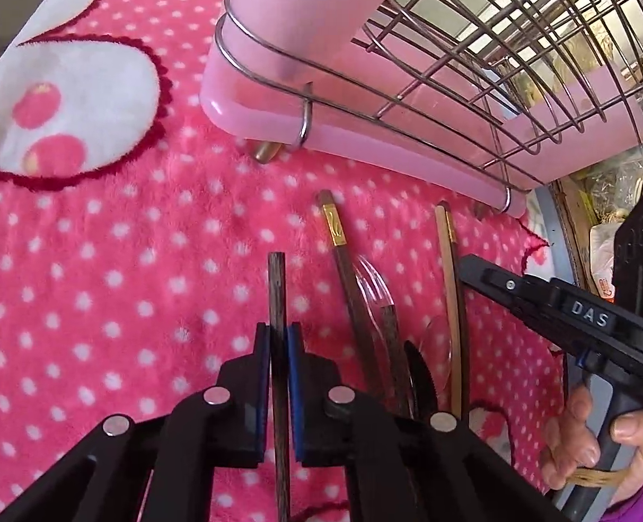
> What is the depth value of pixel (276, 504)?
0.121 m
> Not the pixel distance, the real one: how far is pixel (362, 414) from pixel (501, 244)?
0.245 m
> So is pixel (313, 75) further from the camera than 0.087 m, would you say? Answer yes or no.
Yes
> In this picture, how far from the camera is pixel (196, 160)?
0.147 m
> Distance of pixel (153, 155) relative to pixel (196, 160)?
0.022 m
